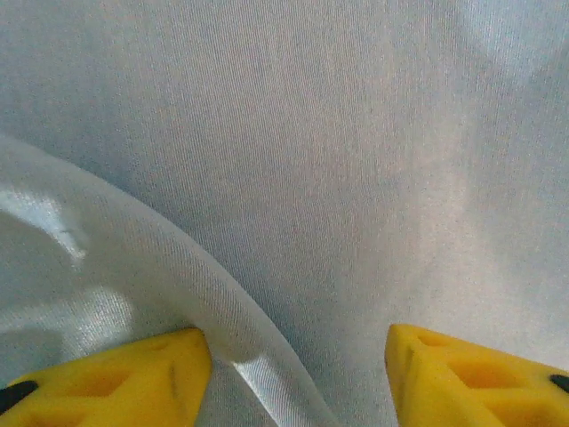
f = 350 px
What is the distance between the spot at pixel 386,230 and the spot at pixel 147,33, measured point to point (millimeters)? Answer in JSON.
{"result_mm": 79}

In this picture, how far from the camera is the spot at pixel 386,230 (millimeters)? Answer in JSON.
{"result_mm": 101}

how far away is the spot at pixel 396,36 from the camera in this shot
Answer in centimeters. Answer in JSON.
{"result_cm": 9.4}

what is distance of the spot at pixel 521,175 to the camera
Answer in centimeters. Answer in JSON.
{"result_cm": 11.4}

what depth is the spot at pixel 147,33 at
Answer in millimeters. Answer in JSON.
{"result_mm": 77}

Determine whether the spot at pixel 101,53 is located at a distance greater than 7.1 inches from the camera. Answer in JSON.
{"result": false}

